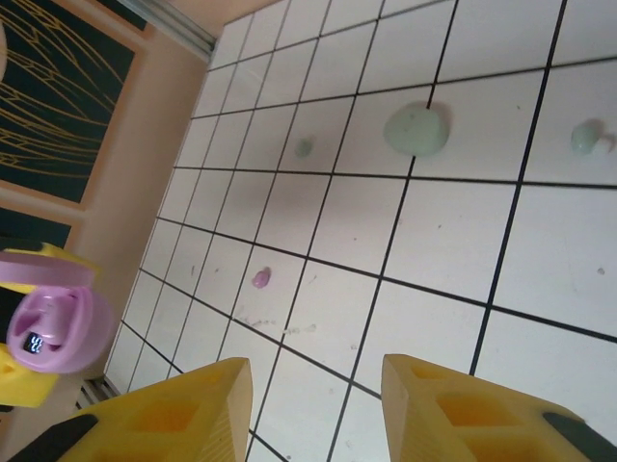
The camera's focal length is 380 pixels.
| depth at the surface at [58, 149] | 66.1 centimeters |
| spatial distance the surface at [58, 149] to the surface at [515, 405] | 78.2 centimeters |
| nearest to cam (the surface at [428, 44]|the surface at [266, 90]) | The surface at [428, 44] |
| farther object (the surface at [515, 405] | the surface at [141, 105]) | The surface at [141, 105] |
| the surface at [338, 118] depth estimate | 45.6 centimeters |
| depth to the surface at [57, 271] | 15.1 centimeters |
| dist the surface at [141, 105] to the surface at [266, 90] | 31.3 centimeters |
